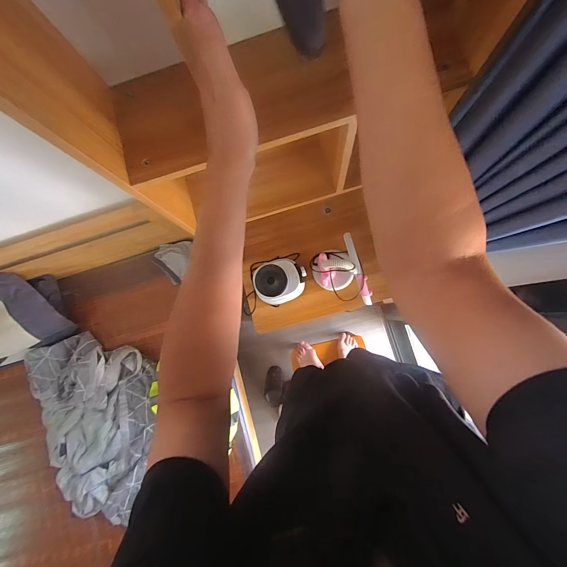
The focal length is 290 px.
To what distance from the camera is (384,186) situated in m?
0.248

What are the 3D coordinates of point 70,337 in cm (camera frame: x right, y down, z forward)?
(-110.0, 28.0, 147.8)

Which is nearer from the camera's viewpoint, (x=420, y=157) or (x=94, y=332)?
(x=420, y=157)

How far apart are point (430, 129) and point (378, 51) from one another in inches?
2.77

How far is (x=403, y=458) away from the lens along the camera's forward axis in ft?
0.882

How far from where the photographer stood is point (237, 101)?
24.2 cm

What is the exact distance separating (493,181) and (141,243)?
151.6 cm

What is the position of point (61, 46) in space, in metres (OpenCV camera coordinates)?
(-0.308, -0.329, 0.393)

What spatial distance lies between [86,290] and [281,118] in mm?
1452

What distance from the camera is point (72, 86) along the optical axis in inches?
15.48

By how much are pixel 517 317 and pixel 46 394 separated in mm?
2036

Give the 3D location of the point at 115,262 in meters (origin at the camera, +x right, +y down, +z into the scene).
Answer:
(-0.878, -0.108, 1.495)

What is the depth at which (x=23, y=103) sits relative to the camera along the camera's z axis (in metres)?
0.307

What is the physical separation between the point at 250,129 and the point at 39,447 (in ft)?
7.356

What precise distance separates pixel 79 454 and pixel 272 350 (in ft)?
3.823

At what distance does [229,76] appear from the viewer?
0.232m

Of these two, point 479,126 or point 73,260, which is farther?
point 73,260

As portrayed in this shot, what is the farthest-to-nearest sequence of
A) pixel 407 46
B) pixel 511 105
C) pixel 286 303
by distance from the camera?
pixel 286 303 → pixel 511 105 → pixel 407 46

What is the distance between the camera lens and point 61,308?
1446mm

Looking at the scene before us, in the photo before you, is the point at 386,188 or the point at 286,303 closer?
the point at 386,188

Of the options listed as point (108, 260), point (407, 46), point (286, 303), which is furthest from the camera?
point (108, 260)

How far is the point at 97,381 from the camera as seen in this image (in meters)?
1.400

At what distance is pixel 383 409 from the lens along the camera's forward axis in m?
0.331
